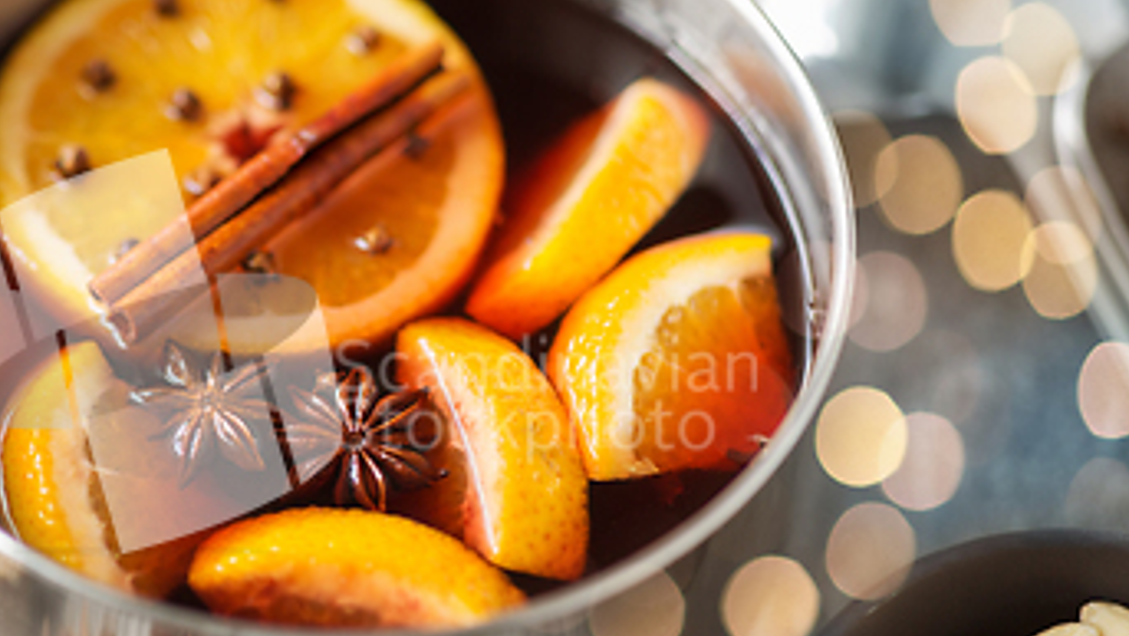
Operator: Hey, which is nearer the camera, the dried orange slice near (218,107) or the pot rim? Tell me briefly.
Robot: The closer one is the pot rim.
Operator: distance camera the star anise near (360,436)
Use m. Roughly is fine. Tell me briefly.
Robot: Maybe 0.31 m.
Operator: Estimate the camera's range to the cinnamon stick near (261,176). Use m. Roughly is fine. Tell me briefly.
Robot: It's 0.33 m away.
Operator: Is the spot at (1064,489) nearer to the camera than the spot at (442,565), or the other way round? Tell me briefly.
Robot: The spot at (442,565) is the nearer one.
